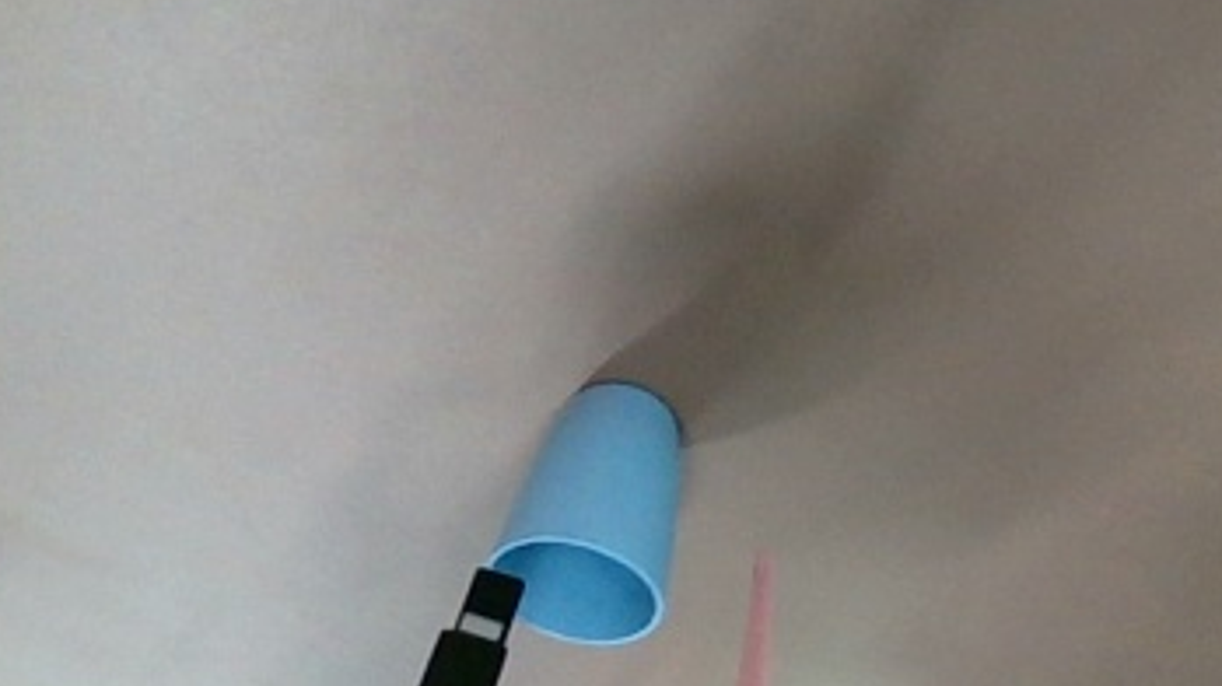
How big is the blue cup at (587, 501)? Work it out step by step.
Actual size ~ 11.4 cm
Edges: (573, 638), (600, 387)
Size in the image = sqrt((600 - 573)**2 + (638 - 387)**2) = 252 px
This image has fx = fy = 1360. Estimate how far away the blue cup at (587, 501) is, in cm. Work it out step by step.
Distance from the camera = focal length * actual size / size in the image = 1360 * 11.4 / 252 = 61.5 cm
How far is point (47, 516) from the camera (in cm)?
77.6
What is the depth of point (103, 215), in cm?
58.9
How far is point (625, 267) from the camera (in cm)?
57.6
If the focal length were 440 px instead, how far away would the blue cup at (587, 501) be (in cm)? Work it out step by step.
Distance from the camera = focal length * actual size / size in the image = 440 * 11.4 / 252 = 19.9 cm
